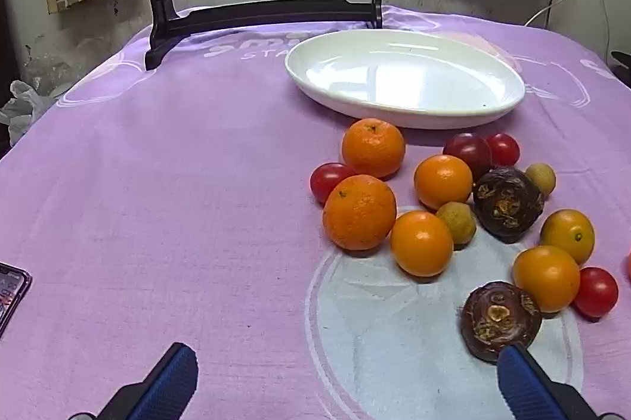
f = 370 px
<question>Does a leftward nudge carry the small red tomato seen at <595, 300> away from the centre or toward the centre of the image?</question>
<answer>toward the centre</answer>
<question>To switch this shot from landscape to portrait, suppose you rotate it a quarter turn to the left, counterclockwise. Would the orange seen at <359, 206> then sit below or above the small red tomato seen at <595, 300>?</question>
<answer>below</answer>
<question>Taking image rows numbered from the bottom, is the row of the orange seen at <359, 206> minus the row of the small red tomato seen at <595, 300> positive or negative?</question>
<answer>positive</answer>
